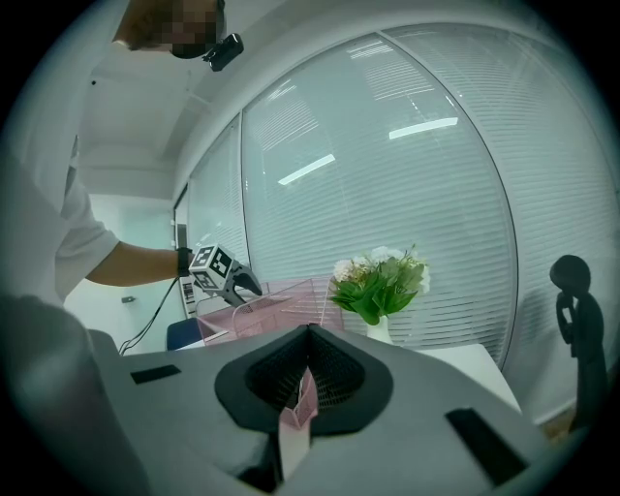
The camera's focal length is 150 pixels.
Operator: Relative to point 334,170, how far back does point 263,208 sit (metres)?
Robot: 0.192 meters.
Operator: How far away does point 433,267 sit from the point where this was shot (metres)?
Robot: 0.360 meters.
Operator: Report the point-to-point distance between point 334,170 and point 433,267. Measure in metres.
Robot: 0.479 meters.
Operator: Which of these two is further from the camera: point 340,196, point 198,219?
Robot: Point 198,219.
